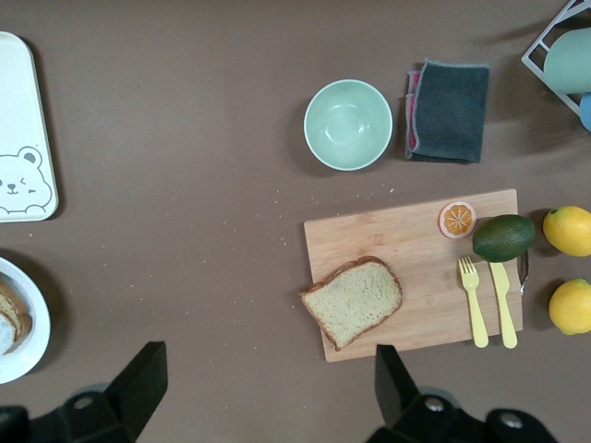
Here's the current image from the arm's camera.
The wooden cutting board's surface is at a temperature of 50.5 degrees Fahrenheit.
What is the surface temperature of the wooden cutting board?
50.5 degrees Fahrenheit

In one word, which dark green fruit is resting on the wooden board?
Avocado

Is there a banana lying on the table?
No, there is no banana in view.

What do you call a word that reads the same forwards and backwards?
A palindrome

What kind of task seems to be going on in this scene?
Preparing food

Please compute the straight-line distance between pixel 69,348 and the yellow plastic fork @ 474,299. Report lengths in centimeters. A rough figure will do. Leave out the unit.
67

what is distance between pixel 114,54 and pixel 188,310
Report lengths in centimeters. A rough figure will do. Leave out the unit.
40

